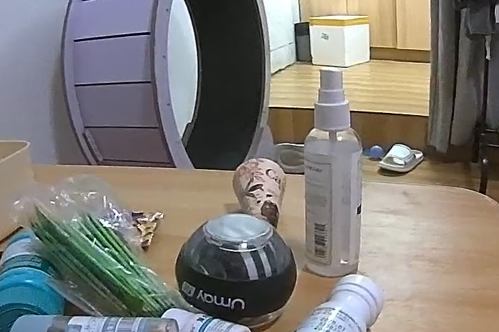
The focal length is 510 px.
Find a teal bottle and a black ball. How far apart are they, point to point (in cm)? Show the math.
Teal bottle: at (18, 296), depth: about 27.3 cm
Black ball: at (237, 275), depth: about 27.7 cm
Difference across the image: about 12.3 cm
Depth difference = 27.7 - 27.3 = 0.4 cm
Total distance = sqrt(difference across the image^2 + depth difference^2) = sqrt(12.3^2 + 0.4^2) = 12.3 cm
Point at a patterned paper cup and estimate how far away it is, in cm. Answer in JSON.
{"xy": [261, 189], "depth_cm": 40.8}
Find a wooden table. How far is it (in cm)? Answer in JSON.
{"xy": [453, 320], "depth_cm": 28.1}
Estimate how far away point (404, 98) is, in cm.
224.1
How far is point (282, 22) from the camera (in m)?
3.058
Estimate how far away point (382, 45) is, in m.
3.264
